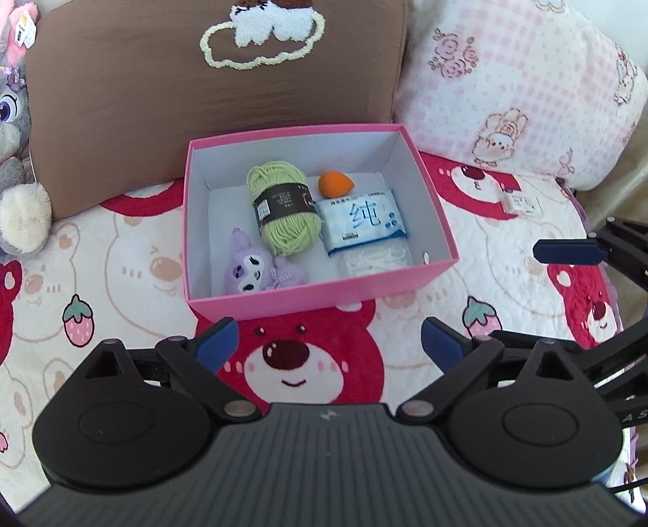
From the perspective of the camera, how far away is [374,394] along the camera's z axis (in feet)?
1.099

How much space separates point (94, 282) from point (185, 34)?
36.8 cm

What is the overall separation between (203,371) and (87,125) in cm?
44.5

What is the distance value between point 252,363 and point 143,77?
39.6 cm

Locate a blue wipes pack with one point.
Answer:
(362, 221)

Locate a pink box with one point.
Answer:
(324,298)

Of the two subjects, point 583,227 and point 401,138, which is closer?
point 401,138

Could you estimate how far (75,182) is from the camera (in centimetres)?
34.6

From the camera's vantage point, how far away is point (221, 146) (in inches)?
14.00

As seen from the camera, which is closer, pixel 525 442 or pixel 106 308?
pixel 525 442

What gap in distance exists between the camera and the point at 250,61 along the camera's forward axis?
31.3cm

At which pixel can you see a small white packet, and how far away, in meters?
[520,202], 0.473 meters

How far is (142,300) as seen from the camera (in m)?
0.353

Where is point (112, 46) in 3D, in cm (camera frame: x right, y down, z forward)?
(-29.4, -28.0, 26.3)

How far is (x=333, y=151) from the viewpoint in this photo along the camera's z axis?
41.2 centimetres

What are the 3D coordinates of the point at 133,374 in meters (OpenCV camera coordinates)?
(-0.052, 0.034, 0.064)

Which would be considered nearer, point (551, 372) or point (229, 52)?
point (551, 372)

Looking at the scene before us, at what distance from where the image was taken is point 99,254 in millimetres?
369

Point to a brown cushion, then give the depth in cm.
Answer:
[202, 93], 32.9 cm

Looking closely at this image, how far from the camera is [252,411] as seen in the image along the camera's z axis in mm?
58

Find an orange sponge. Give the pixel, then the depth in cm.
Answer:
[335, 183], 42.3 cm

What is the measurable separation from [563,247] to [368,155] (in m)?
0.323

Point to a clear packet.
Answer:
(376, 259)
